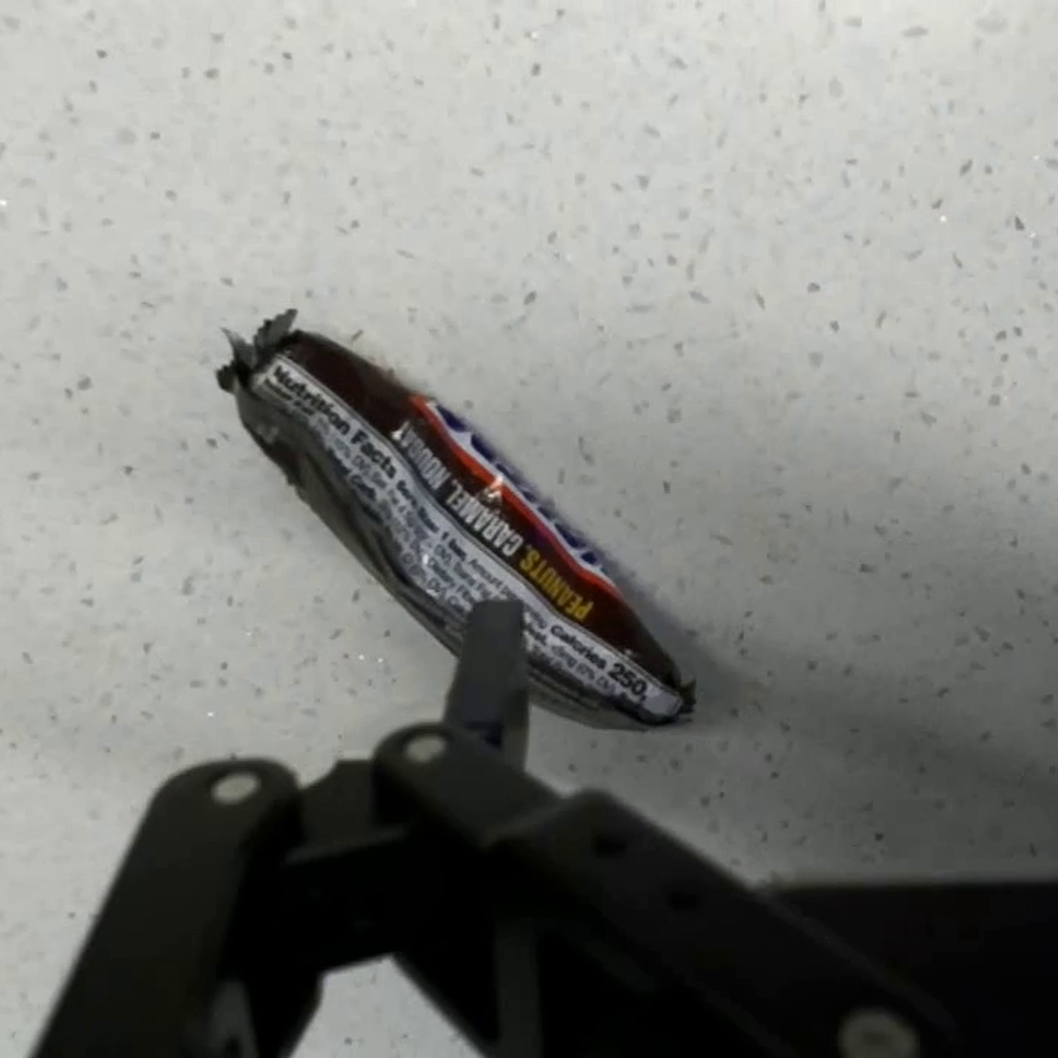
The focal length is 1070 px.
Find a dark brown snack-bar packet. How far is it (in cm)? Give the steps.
Pixel: (462, 538)
Endpoints: (257, 334), (646, 723)
Apparent size = sqrt((646 - 257)^2 + (723 - 334)^2) = 550 px
Actual size ≈ 11.7 cm
Distance = focal length * actual size / apparent size = 1070 * 11.7 / 550 = 22.8 cm
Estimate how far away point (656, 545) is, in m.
0.253
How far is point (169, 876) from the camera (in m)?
0.093
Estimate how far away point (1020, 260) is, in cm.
23.1
